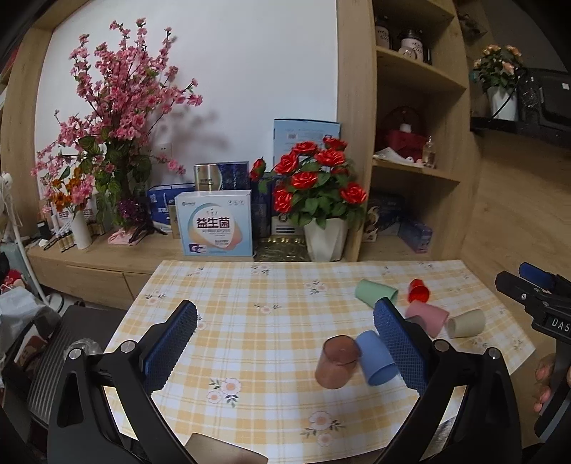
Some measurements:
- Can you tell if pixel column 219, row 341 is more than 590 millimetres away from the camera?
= no
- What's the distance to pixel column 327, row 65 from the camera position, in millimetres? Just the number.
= 758
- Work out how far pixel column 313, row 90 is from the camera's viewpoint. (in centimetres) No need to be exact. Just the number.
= 81
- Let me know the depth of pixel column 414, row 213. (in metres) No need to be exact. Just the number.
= 0.97
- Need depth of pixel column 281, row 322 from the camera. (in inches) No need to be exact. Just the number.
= 19
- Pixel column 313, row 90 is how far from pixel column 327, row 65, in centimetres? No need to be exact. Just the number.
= 15
